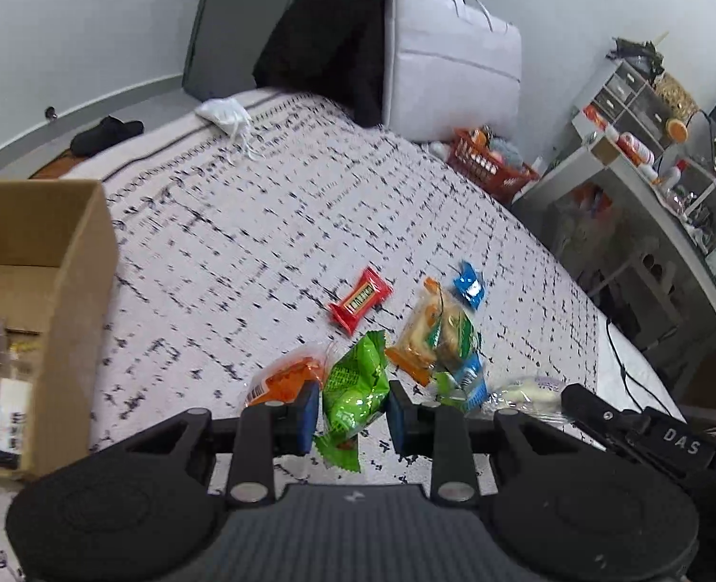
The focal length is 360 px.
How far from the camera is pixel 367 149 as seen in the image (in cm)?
50.6

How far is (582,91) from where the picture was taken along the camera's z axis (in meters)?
0.671

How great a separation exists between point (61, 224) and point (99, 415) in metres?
0.151

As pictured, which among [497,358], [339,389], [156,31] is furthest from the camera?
[156,31]

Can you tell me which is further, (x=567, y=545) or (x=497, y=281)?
(x=497, y=281)

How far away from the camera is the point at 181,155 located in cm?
36.9

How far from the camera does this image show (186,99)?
1258 millimetres

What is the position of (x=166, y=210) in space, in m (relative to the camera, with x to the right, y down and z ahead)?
(-0.195, -0.084, 0.317)

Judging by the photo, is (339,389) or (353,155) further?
(353,155)

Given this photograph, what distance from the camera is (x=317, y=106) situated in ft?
1.750

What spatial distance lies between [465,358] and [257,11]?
135.0 cm

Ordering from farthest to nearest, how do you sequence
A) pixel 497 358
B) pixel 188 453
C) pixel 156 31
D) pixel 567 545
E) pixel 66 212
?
pixel 156 31
pixel 497 358
pixel 66 212
pixel 188 453
pixel 567 545

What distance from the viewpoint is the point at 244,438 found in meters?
0.079

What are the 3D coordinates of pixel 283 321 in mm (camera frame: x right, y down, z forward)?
(-63, 26, 297)

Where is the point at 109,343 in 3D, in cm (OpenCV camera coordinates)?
(-19.5, 4.0, 22.7)

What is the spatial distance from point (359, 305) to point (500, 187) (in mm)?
404

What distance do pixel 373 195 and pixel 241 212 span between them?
6.86 inches

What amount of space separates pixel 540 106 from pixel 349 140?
0.628 meters

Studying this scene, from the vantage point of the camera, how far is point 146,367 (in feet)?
0.754

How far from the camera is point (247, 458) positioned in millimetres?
71

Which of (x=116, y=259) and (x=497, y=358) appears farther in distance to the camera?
(x=497, y=358)

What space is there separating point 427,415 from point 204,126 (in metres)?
0.464

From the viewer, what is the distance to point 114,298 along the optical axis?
24.9 cm
